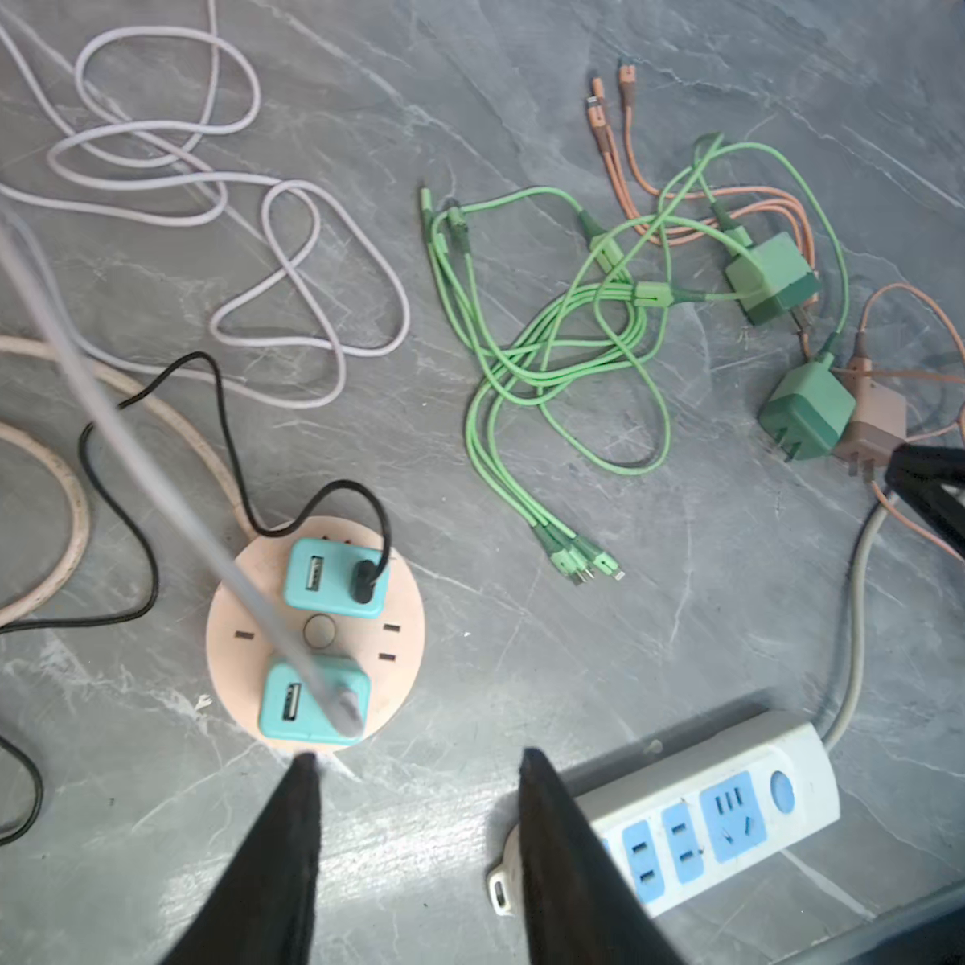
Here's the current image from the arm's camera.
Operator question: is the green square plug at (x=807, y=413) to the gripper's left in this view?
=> No
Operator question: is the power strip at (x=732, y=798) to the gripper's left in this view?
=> No
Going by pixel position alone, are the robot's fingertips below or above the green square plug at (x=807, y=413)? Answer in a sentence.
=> The robot's fingertips appear below the green square plug at (x=807, y=413) in the frame.
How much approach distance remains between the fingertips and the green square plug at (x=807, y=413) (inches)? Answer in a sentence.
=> Projected onto the approach axis, the distance from the fingertips to the green square plug at (x=807, y=413) comes to 10.1 in.
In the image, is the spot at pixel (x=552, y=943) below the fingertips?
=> Yes.
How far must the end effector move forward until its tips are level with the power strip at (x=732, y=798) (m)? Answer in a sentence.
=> Looking down the gripper's axis, the fingertips are behind the power strip at (x=732, y=798) by 0.121 m.
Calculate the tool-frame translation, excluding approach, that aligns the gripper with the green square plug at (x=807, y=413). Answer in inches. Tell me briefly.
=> You'd move 9.8 in to the right and 1.4 in down.
